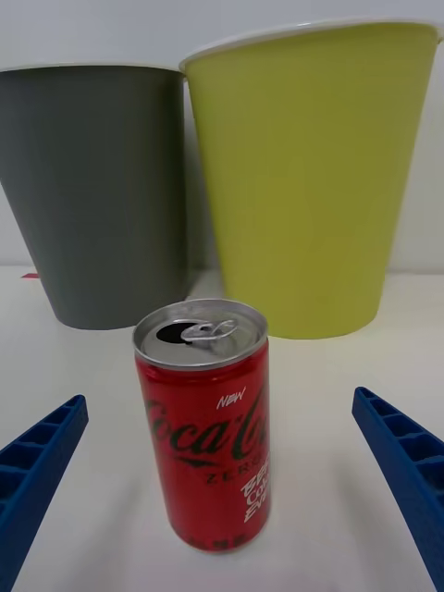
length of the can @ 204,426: 109 millimetres.
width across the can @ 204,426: 47 millimetres.
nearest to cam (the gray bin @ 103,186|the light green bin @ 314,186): The light green bin.
